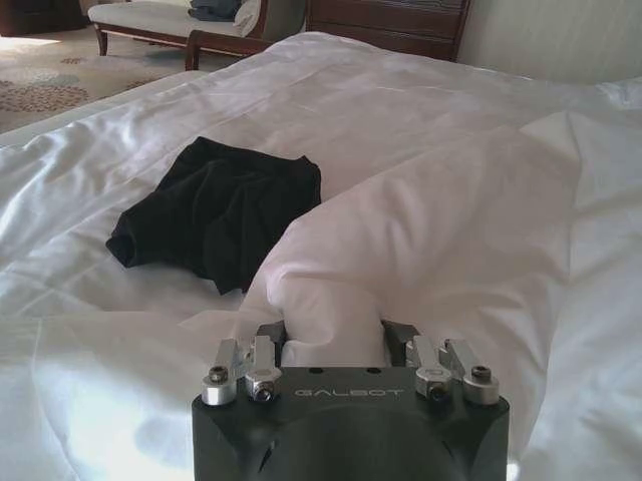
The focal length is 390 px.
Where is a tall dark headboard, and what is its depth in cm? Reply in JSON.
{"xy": [422, 27], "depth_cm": 271.6}
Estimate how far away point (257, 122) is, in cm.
81.0
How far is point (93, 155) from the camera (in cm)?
66.4
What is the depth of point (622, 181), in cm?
38.5
